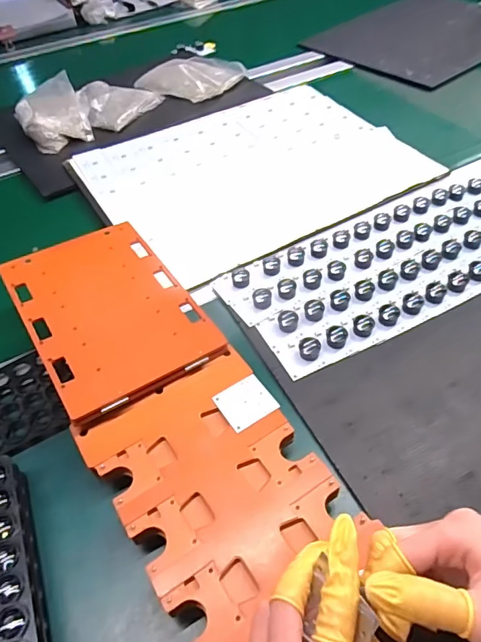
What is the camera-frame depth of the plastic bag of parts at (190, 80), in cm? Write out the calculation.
Opposite edges: (141, 76), (237, 84)
Actual size parallel to the image plane: about 19.2 cm
Size in pixels = sqrt((237 - 141)^2 + (84 - 76)^2) = 96 px
Focal length: about 470 px
Depth = focal length * actual size / size in pixels = 470 * 19.2 / 96 = 94.0 cm
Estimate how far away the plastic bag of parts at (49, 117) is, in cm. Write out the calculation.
Opposite edges: (54, 76), (90, 141)
Actual size parallel to the image plane: about 13.3 cm
Size in pixels = sqrt((90 - 54)^2 + (141 - 76)^2) = 74 px
Depth = focal length * actual size / size in pixels = 470 * 13.3 / 74 = 84.5 cm
